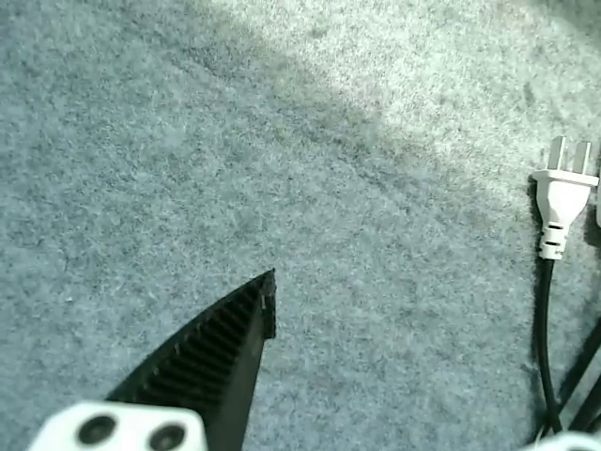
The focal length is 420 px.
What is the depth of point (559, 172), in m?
0.177
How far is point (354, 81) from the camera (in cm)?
17.9
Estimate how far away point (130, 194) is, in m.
0.166
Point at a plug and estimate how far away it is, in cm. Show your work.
Location: (562, 190)
Opposite edges: (537, 186), (583, 209)
Size in the image = √((583 - 537)² + (209 - 186)²) = 51 px
Physical size ≈ 2.1 cm
Depth = focal length × physical size / size in the image = 420 × 2.1 / 51 = 17.3 cm
